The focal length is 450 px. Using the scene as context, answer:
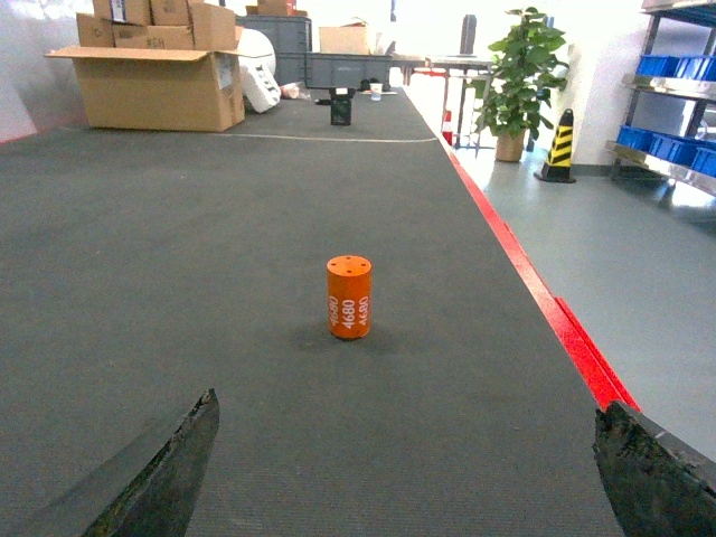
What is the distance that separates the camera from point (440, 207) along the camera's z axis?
88.7 centimetres

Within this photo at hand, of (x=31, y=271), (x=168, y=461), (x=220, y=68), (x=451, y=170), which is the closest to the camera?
(x=168, y=461)

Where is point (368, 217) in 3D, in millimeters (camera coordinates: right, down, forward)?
(6, -111, 826)

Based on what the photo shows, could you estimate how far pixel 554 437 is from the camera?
1.206ft

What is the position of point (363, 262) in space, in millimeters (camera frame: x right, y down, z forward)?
(-2, -16, 465)

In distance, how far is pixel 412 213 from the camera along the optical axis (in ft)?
2.810

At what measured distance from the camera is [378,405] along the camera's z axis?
39.5 centimetres

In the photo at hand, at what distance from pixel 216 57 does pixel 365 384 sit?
137.4 centimetres

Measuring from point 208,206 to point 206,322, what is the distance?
41.8 cm

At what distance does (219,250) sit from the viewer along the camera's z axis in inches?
26.83

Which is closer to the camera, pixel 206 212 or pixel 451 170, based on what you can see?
pixel 206 212

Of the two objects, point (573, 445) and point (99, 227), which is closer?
point (573, 445)

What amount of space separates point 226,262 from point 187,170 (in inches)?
21.13

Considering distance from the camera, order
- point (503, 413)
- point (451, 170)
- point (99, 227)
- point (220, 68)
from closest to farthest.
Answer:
point (503, 413) → point (99, 227) → point (451, 170) → point (220, 68)

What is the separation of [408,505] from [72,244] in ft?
2.100

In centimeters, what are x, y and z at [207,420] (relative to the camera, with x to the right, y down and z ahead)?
(-3.3, 3.0, 9.4)

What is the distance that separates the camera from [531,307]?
0.554 metres

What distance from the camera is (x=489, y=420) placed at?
15.09 inches

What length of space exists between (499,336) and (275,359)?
0.797ft

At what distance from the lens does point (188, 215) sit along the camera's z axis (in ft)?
2.649

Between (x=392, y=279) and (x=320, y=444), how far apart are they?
29.5cm

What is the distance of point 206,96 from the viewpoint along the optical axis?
1.443 m

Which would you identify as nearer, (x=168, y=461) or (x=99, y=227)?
(x=168, y=461)
